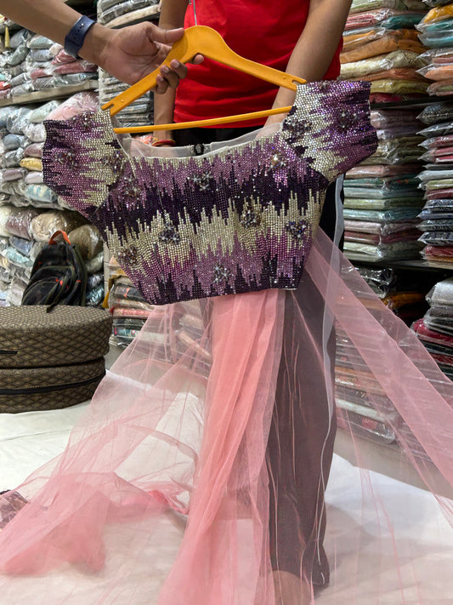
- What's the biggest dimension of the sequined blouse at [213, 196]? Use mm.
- 590 millimetres.
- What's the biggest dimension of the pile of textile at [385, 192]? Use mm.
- 428 millimetres.
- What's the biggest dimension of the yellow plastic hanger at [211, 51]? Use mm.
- 383 millimetres.
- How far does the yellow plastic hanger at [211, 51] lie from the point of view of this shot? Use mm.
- 1953 millimetres.
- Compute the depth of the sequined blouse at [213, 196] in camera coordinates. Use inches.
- 77.9 inches.
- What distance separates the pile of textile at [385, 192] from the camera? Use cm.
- 289.8 centimetres.
